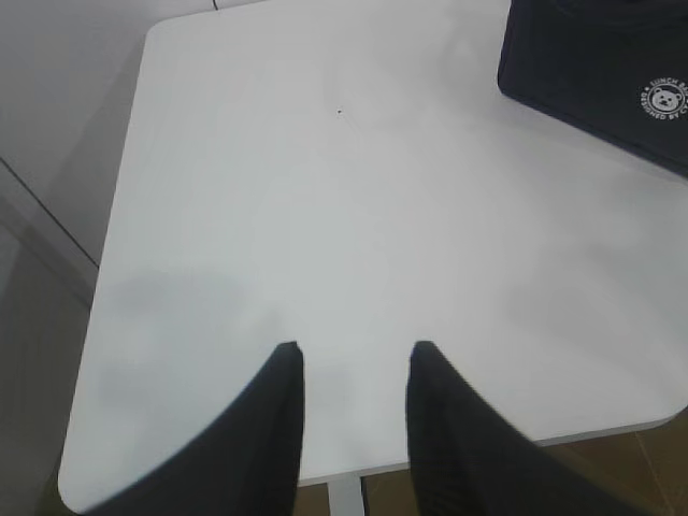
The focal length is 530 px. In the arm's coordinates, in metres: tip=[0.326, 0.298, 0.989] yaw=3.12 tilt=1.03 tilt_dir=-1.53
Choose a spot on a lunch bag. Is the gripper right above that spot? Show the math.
Lunch bag: at (602, 65)
Where the gripper would land: below the picture
Offset right in the picture: about 0.166 m
Offset up in the picture: about 0.289 m
Picture right, in the arm's axes = (cos(yaw), sin(yaw)) = (cos(3.12), sin(3.12)) = (-1.000, 0.022)
Picture up, in the arm's axes = (-sin(yaw), cos(yaw)) = (-0.022, -1.000)
Move = offset right * picture right + offset up * picture up = 0.166 * (-1.000, 0.022) + 0.289 * (-0.022, -1.000) = (-0.172, -0.285) m
New position = tip + move = (0.326, 0.298) + (-0.172, -0.285) = (0.154, 0.013) m
Distance to move = sqrt((-0.172)^2 + (-0.285)^2) = 0.333 m
Lined up (within 0.02 m)? 0.333 >= 0.02, so no
